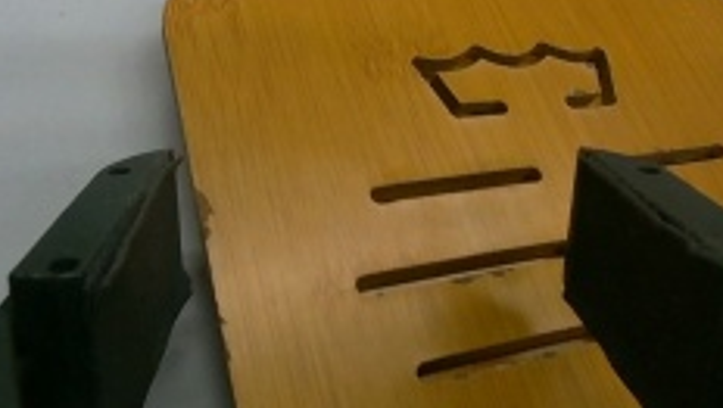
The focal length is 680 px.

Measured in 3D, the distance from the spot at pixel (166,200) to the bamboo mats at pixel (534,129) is 8.4 cm.
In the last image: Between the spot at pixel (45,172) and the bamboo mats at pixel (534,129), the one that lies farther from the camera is the bamboo mats at pixel (534,129).
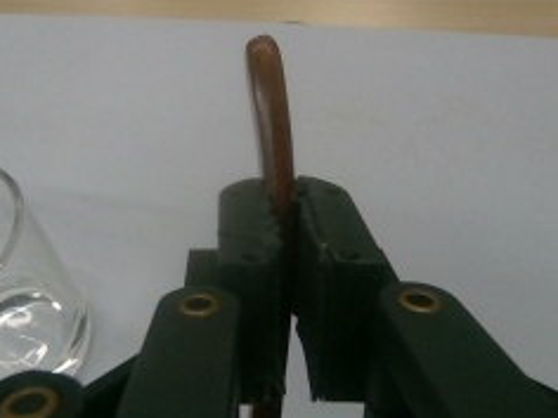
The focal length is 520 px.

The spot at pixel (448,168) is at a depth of 27.4 cm.
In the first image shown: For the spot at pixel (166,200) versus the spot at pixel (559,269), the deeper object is the spot at pixel (559,269).
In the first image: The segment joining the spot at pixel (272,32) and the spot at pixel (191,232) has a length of 4.4 cm.
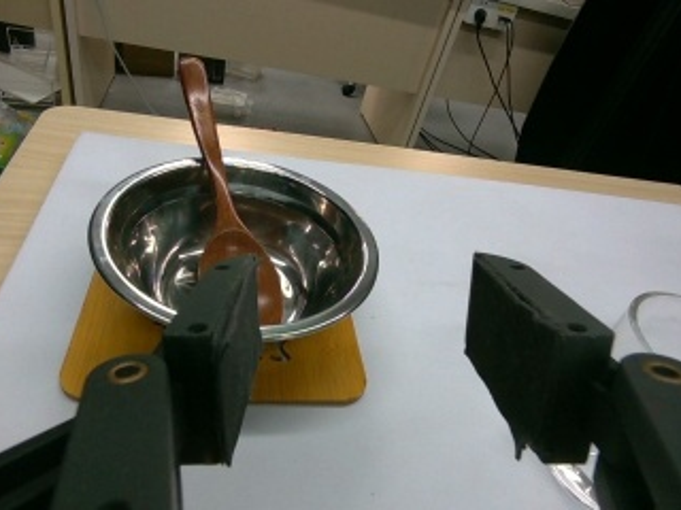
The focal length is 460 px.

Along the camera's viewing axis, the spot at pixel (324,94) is 241.7 cm out.
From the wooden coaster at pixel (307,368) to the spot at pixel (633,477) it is 17.9 cm.
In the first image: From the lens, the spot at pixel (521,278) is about 12.5 cm away.
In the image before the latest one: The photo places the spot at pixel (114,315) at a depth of 23.2 cm.
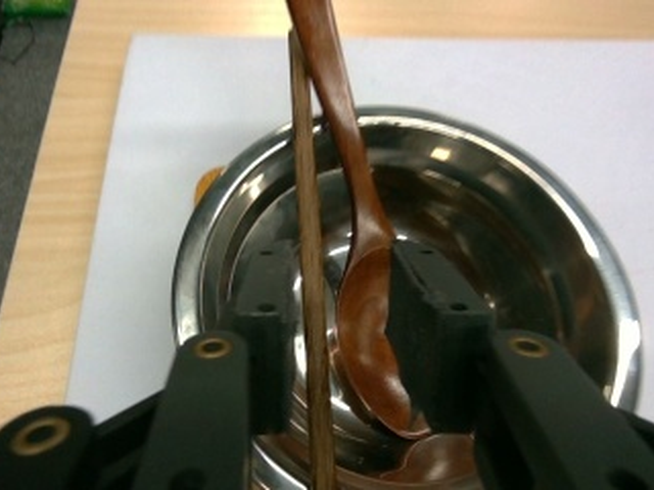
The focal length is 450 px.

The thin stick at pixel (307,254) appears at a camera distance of 10.3 cm.
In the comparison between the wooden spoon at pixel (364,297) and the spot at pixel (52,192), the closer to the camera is the wooden spoon at pixel (364,297).
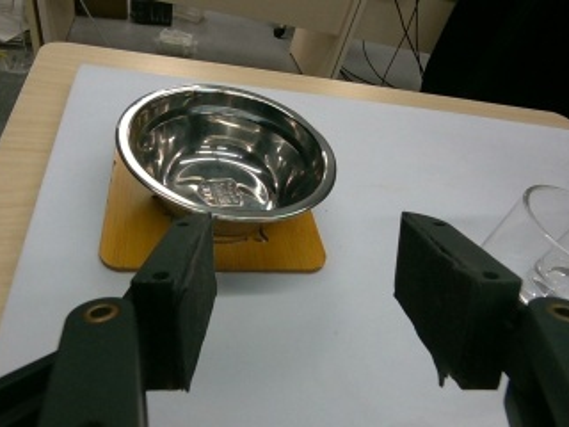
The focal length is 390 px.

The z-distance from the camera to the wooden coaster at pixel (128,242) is 22.6 cm.
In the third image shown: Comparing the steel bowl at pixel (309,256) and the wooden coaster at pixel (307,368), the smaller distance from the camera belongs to the wooden coaster.
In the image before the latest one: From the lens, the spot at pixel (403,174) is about 17.1 cm away.
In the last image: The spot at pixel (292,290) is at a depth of 23.7 cm.
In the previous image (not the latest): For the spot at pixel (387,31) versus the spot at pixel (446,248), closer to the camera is the spot at pixel (446,248).
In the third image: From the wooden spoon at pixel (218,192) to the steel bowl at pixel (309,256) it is 6.2 cm.
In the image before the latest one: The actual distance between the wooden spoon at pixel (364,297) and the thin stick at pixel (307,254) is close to 5.4 cm.
